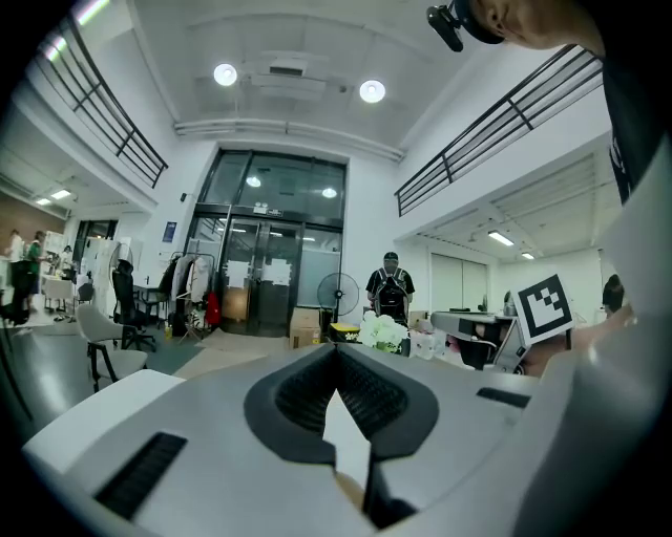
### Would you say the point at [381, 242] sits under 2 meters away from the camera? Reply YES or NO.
NO

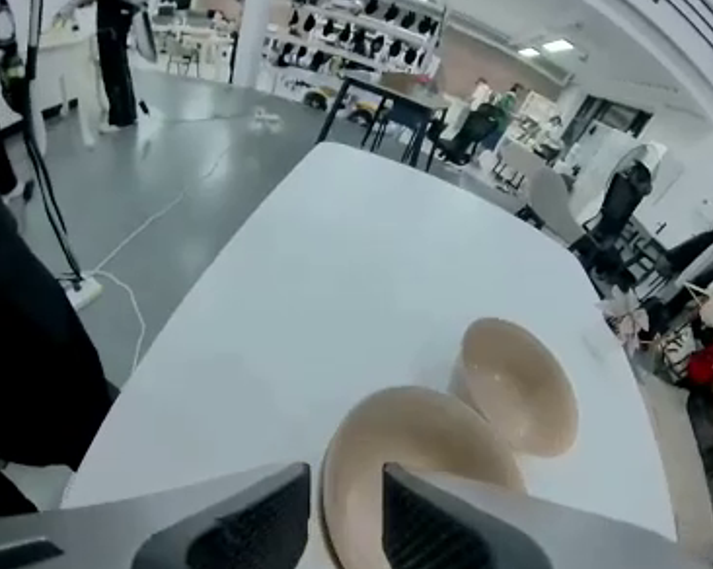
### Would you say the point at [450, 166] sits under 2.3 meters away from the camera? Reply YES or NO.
NO

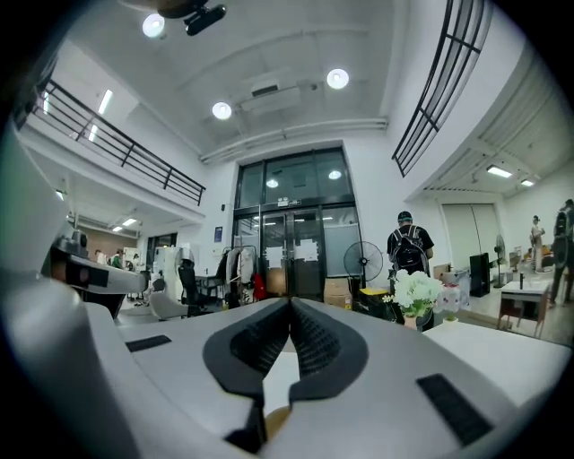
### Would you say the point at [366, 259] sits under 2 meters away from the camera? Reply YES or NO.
NO

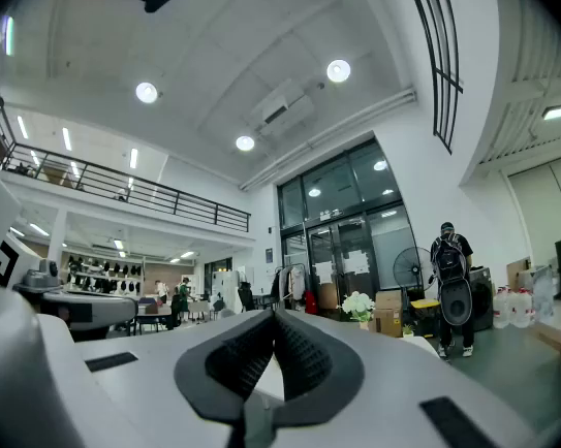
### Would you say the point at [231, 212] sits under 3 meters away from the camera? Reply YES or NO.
NO

